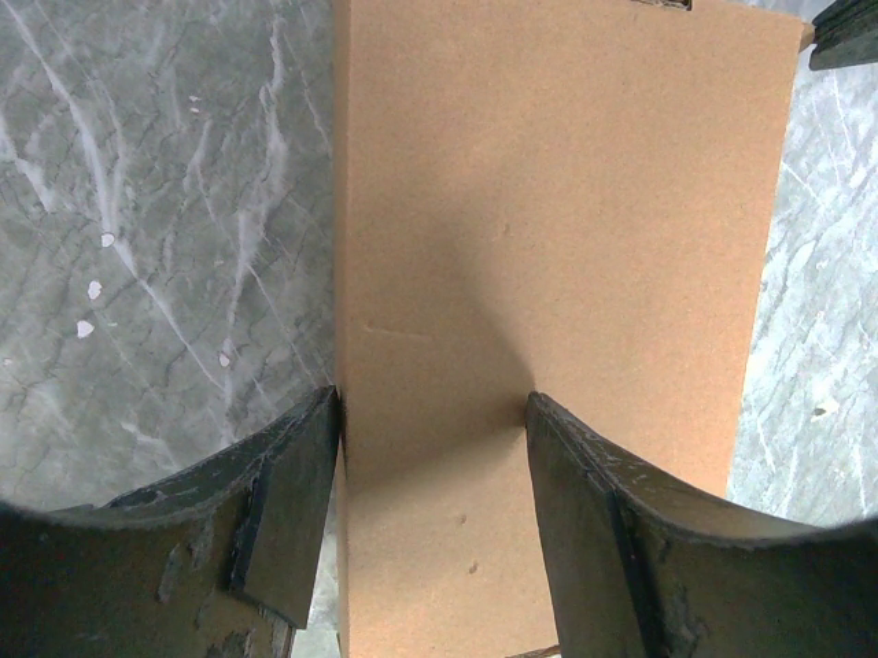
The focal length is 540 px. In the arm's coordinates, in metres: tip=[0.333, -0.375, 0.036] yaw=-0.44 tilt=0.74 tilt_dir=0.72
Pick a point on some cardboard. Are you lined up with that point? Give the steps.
Cardboard: pixel (559, 165)
Spot straight below the gripper: (442, 400)
Gap right in the picture ~ 0.029 m
Gap up in the picture ~ 0.063 m
Picture right, in the arm's axes = (cos(yaw), sin(yaw)) = (cos(-0.44), sin(-0.44)) = (0.905, -0.426)
Picture up, in the arm's axes = (-sin(yaw), cos(yaw)) = (0.426, 0.905)
Move = gap right * picture right + gap up * picture up = 0.029 * (0.905, -0.426) + 0.063 * (0.426, 0.905) = (0.053, 0.045) m
New position = tip + move = (0.333, -0.375) + (0.053, 0.045) = (0.386, -0.330) m
Distance to move = sqrt(0.053**2 + 0.045**2) = 0.070 m
Lined up (within 0.02 m)? 0.070 >= 0.02, so no
